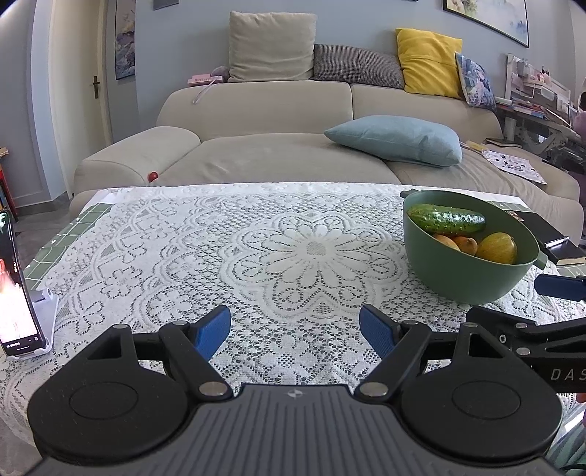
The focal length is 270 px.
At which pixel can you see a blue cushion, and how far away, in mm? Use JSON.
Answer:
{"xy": [399, 139], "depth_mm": 752}

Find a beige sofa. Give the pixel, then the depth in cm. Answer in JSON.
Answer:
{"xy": [278, 121], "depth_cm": 119.3}

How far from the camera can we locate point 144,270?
335 mm

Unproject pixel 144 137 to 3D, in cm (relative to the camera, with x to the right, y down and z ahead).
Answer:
(-58.9, -42.1, 90.5)

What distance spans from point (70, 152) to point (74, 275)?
232.1cm

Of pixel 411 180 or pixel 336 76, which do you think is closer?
pixel 411 180

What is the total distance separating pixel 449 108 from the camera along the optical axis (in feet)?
3.849

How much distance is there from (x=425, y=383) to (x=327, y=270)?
0.923 feet

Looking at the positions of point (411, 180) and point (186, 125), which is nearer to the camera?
point (411, 180)

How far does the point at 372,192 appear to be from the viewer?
1.860ft

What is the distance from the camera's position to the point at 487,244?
0.290 metres

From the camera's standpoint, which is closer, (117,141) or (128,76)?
(128,76)

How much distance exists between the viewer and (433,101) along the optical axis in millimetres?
1172

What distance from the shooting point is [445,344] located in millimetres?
84

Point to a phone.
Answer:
(14, 289)

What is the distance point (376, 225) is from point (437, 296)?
181 millimetres

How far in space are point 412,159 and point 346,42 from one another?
92.5 cm

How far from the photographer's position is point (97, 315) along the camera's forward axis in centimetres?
25.8

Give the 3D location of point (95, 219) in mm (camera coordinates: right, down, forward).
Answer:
(-429, -54, 475)

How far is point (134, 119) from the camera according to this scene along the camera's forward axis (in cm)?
215.9
